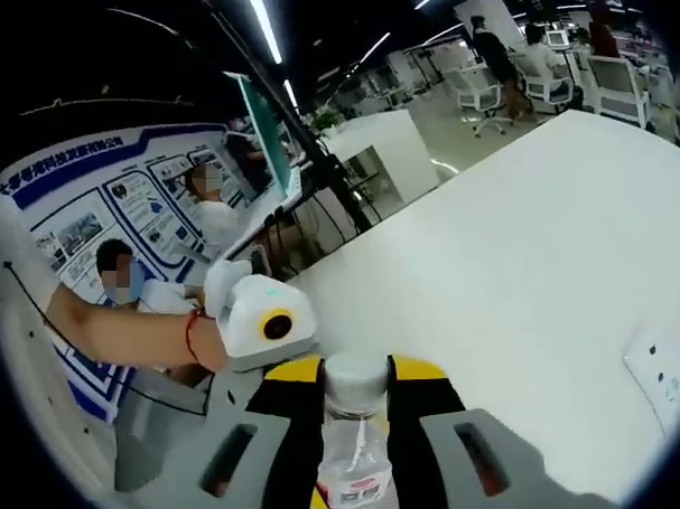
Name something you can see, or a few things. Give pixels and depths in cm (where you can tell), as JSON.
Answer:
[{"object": "socket cover", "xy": [658, 376]}, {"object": "table", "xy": [518, 236], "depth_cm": 25.2}]

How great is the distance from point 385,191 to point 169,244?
2.21 m

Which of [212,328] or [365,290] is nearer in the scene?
[212,328]

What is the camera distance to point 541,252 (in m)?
0.21

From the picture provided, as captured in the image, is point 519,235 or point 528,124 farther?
point 528,124

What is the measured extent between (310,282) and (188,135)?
13.000 ft

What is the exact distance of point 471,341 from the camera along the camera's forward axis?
0.20 m

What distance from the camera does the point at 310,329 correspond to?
177 mm

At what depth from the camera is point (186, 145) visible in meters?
2.76

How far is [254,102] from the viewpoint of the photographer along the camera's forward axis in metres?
0.36

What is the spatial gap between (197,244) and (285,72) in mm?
4237

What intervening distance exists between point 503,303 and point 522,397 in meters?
0.11

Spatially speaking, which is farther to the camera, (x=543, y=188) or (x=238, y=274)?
(x=543, y=188)

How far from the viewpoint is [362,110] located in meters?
4.55

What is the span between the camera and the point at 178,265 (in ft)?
5.79

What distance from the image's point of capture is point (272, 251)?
1.45 meters

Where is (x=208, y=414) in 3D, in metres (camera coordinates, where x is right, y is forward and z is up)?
(-0.251, 0.316, -0.301)

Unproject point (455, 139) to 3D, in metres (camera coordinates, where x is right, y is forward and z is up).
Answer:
(1.453, 2.483, 1.470)
